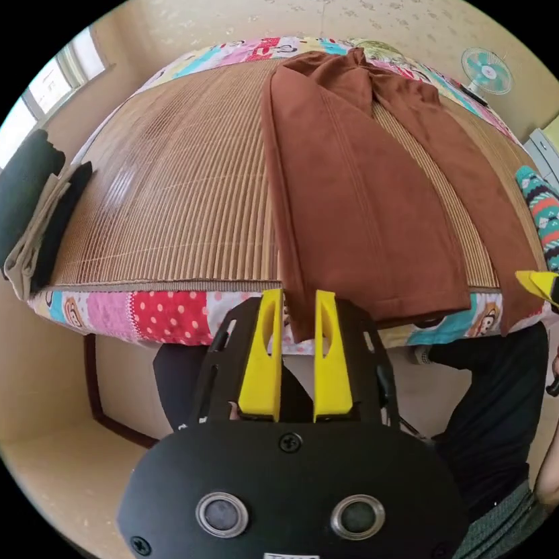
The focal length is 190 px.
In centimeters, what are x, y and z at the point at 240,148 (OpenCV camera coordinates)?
(-7.7, -24.6, 30.8)

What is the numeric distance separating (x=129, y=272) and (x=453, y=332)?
543mm

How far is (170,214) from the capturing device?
0.280 m

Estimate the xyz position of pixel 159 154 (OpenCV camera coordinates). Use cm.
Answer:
(-28.5, -29.4, 34.3)

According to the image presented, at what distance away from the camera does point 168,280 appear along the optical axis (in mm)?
239

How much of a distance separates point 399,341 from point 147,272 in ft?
1.285

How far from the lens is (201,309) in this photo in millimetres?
237

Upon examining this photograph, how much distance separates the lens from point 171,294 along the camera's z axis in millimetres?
241

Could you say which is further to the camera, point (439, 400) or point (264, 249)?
point (439, 400)

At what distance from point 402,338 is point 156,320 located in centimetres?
36.5

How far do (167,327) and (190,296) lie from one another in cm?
6.8

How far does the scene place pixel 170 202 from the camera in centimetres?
28.7

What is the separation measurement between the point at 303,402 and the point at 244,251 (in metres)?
0.276

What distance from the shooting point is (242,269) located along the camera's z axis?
23.7 cm

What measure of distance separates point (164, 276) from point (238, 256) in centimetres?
11.4

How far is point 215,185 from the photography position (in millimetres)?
285

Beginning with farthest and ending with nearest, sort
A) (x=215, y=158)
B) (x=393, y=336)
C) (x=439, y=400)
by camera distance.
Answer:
1. (x=439, y=400)
2. (x=215, y=158)
3. (x=393, y=336)

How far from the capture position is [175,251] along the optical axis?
0.838 feet

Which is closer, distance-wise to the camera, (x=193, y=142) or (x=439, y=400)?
(x=193, y=142)

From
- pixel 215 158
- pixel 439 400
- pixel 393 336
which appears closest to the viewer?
pixel 393 336

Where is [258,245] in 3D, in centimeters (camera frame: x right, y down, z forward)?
(-2.8, -4.4, 24.5)

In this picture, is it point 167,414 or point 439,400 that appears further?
point 439,400

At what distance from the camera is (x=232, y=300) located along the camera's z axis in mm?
233
